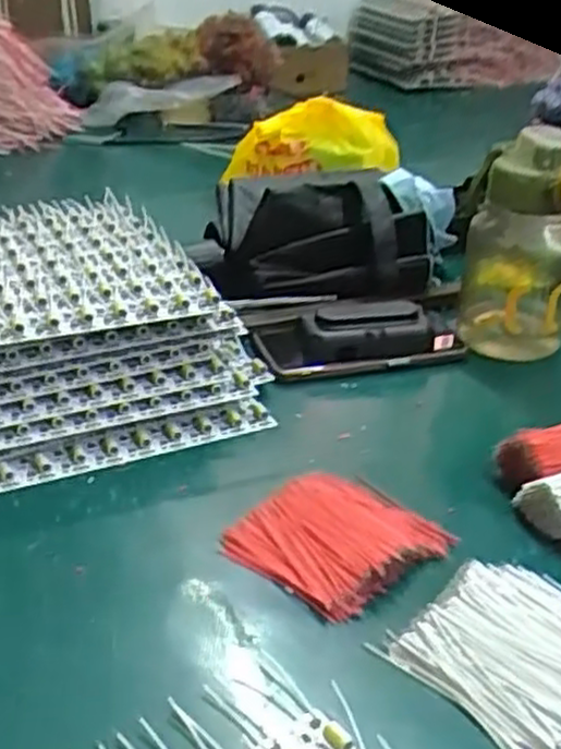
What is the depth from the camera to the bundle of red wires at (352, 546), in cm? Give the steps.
Edges: (221, 546), (454, 538)
True size across the line of sight ≈ 13.2 cm
Size in the image = √((454 - 221)² + (546 - 538)²) = 233 px
Focal length ≈ 840 px
Distance from the camera = focal length · true size / size in the image = 840 · 13.2 / 233 = 47.6 cm
